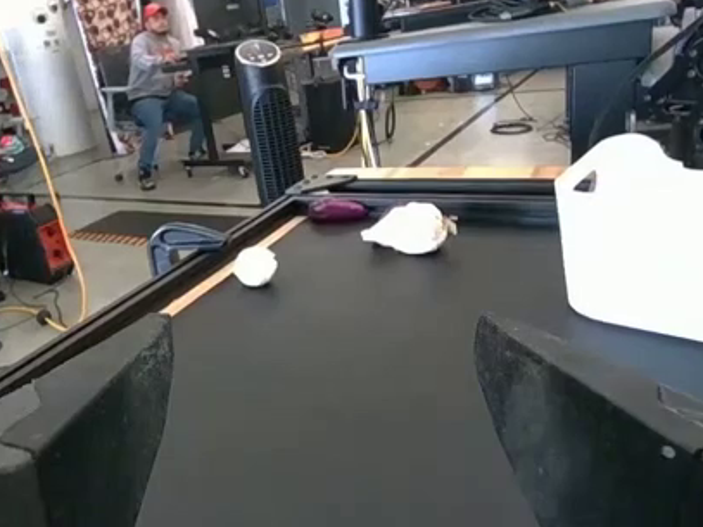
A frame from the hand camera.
The white basket at pixel x=688, y=261: left or right of the hand? Answer: right
For this image, determine the depth of the white basket at pixel x=688, y=261. In centimetres, please. Leave out the unit. Answer: 28.9
